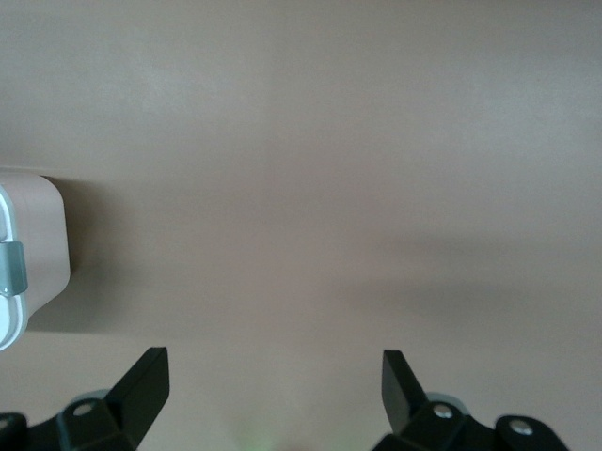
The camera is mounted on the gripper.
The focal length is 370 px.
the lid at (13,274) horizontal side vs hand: Left.
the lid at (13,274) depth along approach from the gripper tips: 26.1 centimeters.
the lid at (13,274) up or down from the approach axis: Down.
